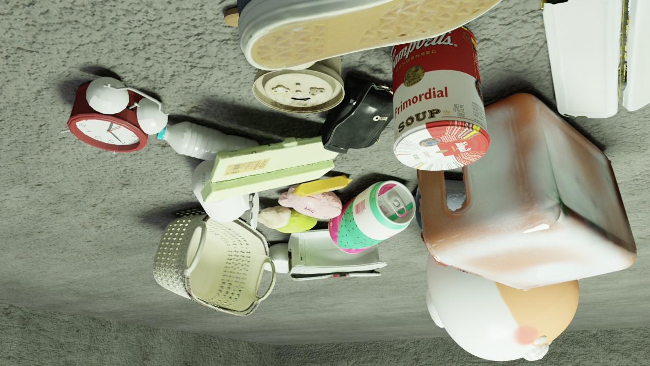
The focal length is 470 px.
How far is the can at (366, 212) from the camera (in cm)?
79.8
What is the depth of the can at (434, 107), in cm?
45.5
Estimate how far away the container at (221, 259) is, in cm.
95.1
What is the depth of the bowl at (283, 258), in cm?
110.1
